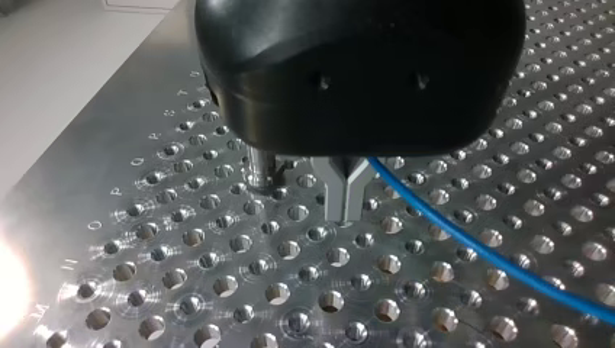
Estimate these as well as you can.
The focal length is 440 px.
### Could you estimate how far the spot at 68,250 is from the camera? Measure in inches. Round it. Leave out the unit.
7

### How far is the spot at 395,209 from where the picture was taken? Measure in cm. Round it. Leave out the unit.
19

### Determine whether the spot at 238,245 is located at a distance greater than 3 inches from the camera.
yes

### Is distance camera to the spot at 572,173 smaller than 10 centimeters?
no

